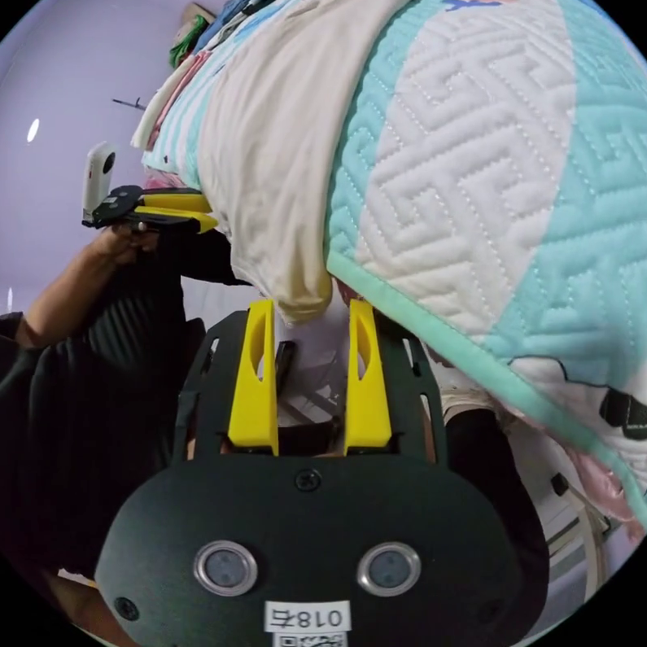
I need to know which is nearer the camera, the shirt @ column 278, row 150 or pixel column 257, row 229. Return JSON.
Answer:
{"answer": "shirt @ column 278, row 150"}
